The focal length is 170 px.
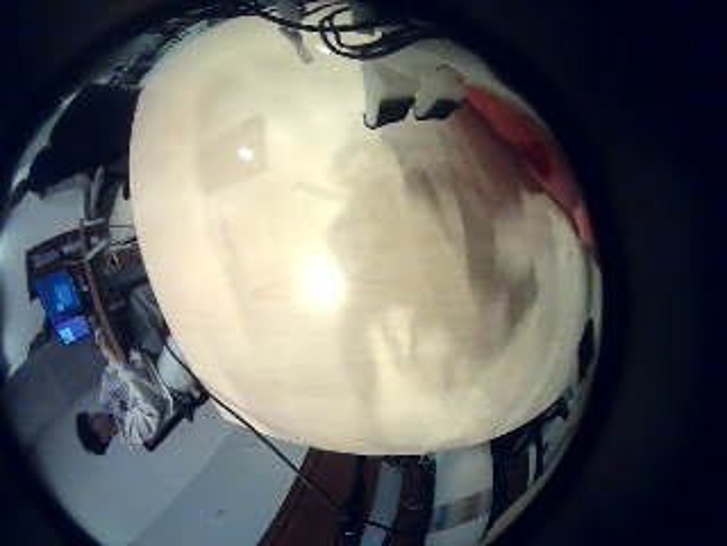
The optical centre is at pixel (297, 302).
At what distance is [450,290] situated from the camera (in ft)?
0.251

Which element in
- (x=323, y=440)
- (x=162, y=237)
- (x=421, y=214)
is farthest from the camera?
(x=323, y=440)

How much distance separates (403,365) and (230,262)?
6.02 inches

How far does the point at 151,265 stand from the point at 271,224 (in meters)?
0.210

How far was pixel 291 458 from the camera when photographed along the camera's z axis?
3.828 ft

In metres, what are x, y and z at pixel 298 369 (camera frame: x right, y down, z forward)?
(0.001, 0.060, 0.145)

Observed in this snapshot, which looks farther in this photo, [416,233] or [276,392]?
[276,392]

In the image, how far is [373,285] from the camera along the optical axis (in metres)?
0.095

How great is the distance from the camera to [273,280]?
0.396 ft

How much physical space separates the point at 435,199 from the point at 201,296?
0.204 meters

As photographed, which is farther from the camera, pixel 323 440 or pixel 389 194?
pixel 323 440

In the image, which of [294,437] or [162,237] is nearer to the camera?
[162,237]

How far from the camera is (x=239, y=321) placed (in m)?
0.151

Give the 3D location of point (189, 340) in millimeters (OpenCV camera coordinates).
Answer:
(-150, 52, 210)

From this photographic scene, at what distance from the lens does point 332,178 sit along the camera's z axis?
0.081 m

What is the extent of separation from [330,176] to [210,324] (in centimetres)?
17.5

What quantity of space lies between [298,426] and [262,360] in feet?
0.364

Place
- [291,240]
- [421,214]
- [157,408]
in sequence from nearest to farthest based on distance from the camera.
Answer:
[421,214]
[291,240]
[157,408]

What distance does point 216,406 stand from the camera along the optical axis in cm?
27.5

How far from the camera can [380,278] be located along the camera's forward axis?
0.092 m

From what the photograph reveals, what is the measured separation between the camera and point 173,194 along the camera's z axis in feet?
0.423

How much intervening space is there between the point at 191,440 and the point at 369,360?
2.219 metres

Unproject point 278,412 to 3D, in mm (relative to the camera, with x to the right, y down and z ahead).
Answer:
(-24, 139, 191)
